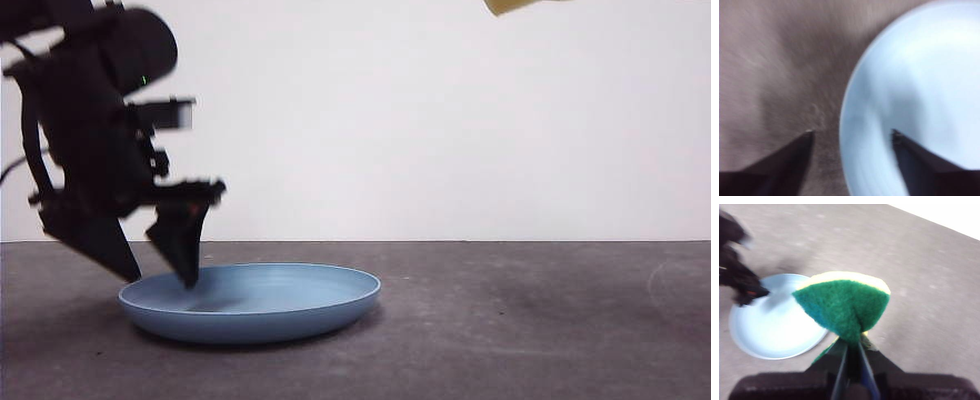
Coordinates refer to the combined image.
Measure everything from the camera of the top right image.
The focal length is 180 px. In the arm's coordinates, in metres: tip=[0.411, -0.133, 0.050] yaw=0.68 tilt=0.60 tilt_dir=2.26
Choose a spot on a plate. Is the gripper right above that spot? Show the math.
Plate: at (914, 82)
Spot straight below the gripper: (854, 143)
Offset right in the picture ~ 0.053 m
Offset up in the picture ~ 0.051 m
Picture right, in the arm's axes = (cos(yaw), sin(yaw)) = (cos(0.68), sin(0.68)) = (0.778, 0.629)
Picture up, in the arm's axes = (-sin(yaw), cos(yaw)) = (-0.629, 0.778)
Move = offset right * picture right + offset up * picture up = 0.053 * (0.778, 0.629) + 0.051 * (-0.629, 0.778) = (0.009, 0.073) m
New position = tip + move = (0.411, -0.133) + (0.009, 0.073) = (0.420, -0.060) m
Length of the move = sqrt(0.009**2 + 0.073**2) = 0.074 m
Lined up (within 0.02 m)? 0.074 >= 0.02, so no
